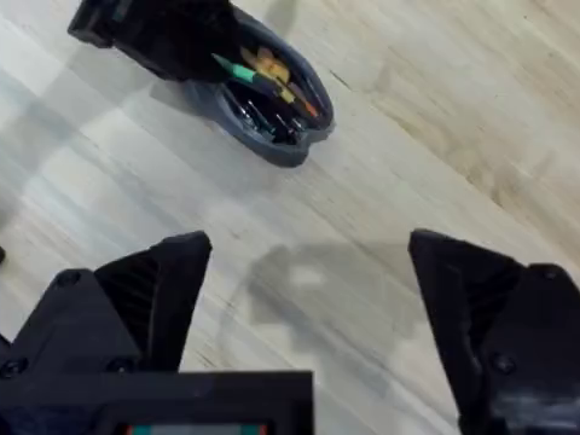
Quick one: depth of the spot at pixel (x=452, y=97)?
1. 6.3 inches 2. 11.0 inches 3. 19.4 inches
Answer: 3
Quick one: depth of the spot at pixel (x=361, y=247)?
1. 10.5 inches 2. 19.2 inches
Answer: 2
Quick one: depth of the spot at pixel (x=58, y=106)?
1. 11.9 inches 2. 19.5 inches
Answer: 2
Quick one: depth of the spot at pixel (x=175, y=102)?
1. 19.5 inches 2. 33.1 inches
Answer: 1
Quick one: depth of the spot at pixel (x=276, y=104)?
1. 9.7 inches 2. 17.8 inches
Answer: 2
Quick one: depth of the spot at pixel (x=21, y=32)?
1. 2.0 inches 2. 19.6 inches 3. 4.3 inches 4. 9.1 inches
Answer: 2
